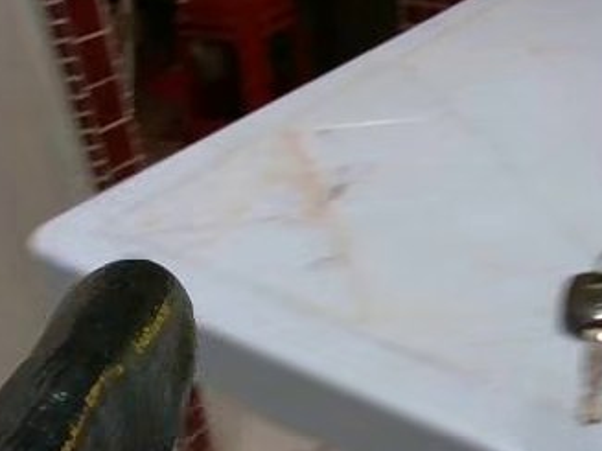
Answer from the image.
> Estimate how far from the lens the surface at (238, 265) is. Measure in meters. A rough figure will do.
0.36 m
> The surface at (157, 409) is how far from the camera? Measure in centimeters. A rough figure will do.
9 cm
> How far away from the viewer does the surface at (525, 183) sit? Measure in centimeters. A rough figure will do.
40 cm
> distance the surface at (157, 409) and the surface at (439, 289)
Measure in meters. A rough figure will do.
0.25 m
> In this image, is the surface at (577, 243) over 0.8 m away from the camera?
no
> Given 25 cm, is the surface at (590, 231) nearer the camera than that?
no
